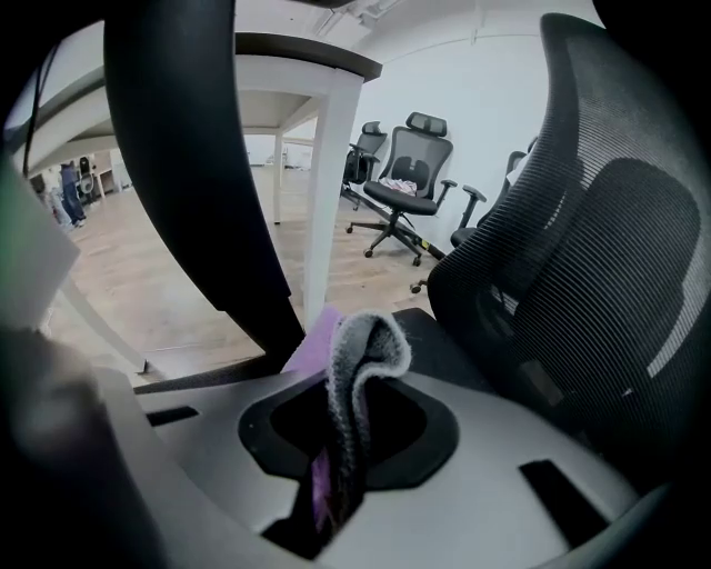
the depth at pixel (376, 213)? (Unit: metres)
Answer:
about 1.924 m
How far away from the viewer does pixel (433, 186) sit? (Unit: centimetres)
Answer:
about 116.8 cm
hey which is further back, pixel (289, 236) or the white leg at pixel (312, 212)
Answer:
pixel (289, 236)
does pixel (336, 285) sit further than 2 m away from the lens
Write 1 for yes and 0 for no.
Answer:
0
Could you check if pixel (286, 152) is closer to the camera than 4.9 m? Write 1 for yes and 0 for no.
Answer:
1
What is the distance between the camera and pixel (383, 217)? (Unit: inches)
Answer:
about 73.6 in
